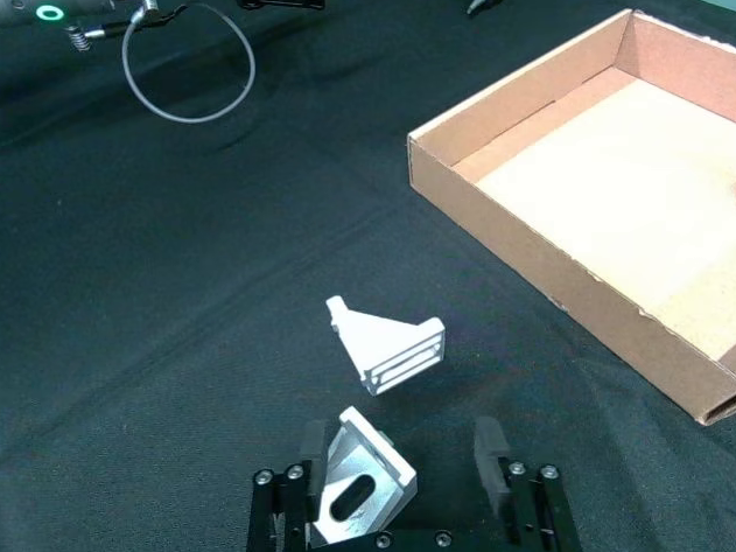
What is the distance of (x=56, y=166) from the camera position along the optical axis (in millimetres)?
345

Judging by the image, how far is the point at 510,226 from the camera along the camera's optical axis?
0.233m

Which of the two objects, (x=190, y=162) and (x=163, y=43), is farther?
(x=163, y=43)

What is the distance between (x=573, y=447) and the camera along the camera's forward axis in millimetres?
198

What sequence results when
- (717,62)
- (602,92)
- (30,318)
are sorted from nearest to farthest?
(30,318) < (717,62) < (602,92)

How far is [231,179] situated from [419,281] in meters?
0.155

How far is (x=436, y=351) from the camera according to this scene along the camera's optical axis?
21.1 cm

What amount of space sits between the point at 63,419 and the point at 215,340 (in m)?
0.083

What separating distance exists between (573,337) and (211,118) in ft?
0.975

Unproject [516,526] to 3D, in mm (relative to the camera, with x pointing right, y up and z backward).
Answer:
(39, -65, -119)

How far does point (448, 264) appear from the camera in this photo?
25.9cm

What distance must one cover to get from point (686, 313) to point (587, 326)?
50 millimetres

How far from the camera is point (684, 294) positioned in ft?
0.765

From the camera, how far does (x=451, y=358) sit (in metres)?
0.227

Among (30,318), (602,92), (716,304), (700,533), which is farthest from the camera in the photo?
(602,92)

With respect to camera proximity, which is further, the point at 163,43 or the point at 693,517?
the point at 163,43

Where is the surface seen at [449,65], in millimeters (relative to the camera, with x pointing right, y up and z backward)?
(66, 171, -372)

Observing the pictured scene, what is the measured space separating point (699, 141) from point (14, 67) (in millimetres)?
576

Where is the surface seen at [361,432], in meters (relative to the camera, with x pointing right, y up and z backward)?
(-0.003, -0.059, -0.172)

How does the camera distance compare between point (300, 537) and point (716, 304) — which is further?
point (716, 304)

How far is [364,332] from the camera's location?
0.200 meters

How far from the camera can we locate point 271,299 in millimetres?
258

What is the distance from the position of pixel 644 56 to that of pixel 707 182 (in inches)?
4.48
